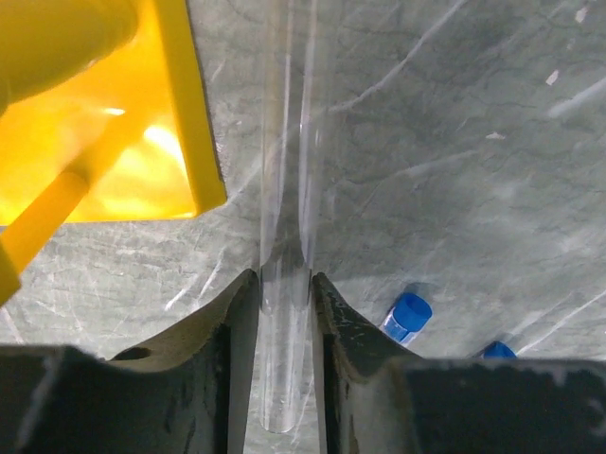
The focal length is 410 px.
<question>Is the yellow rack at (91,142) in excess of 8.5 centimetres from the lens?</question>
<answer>Yes.</answer>
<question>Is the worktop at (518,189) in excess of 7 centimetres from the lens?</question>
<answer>Yes.</answer>
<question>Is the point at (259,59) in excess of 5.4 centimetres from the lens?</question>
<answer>Yes.</answer>
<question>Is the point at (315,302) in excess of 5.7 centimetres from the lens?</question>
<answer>Yes.</answer>
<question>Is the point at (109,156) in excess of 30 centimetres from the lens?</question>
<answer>No.</answer>
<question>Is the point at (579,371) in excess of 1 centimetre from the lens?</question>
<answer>Yes.</answer>
